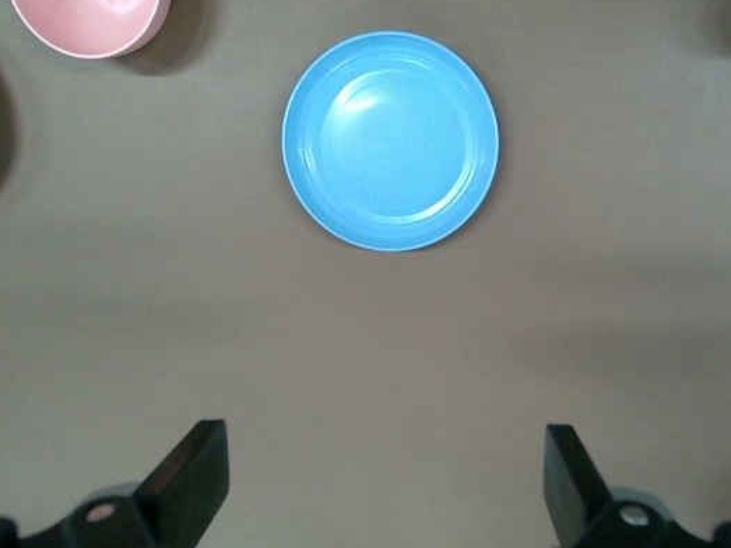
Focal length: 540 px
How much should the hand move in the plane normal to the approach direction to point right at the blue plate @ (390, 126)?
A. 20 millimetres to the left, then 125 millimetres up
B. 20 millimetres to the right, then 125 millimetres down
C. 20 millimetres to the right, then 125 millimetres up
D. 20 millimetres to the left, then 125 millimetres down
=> A
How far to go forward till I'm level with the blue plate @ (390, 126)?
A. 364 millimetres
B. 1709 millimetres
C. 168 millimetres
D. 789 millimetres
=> A
